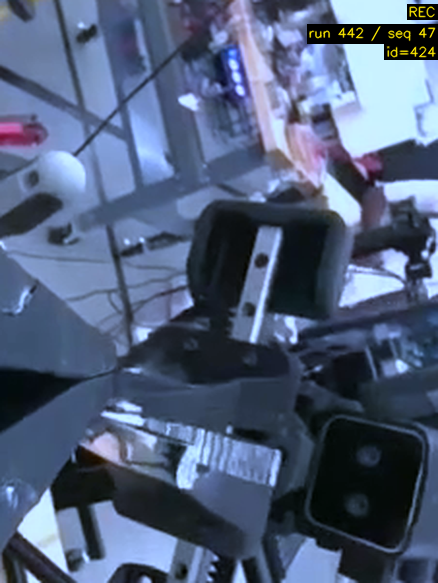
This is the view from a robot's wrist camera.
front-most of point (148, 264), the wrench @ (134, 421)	The wrench @ (134, 421)
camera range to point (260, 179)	2.4 metres
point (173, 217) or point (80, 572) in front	Point (80, 572)
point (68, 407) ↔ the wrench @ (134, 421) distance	0.1 metres
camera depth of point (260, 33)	2.4 metres
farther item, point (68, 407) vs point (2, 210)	Point (2, 210)
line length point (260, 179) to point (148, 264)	1.1 metres
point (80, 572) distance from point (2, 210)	2.2 metres
